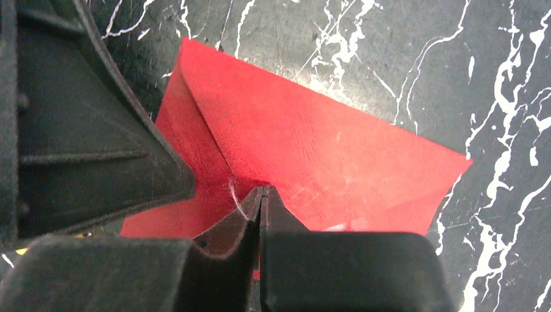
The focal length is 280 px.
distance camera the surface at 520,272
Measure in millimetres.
Around 181 mm.

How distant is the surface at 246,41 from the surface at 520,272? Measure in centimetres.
Around 22.1 cm.

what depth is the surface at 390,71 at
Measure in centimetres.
Around 14.8 cm.

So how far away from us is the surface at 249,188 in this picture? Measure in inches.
Around 6.0 in.

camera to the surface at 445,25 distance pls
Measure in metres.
Around 0.145 m.

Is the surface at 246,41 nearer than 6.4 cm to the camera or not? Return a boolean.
False

